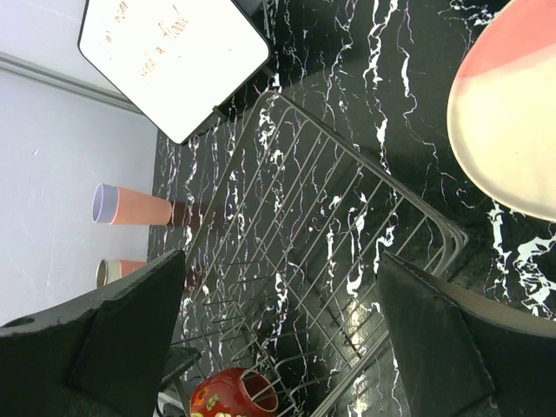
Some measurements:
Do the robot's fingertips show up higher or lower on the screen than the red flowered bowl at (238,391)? higher
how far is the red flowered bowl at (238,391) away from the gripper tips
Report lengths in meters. 0.318 meters
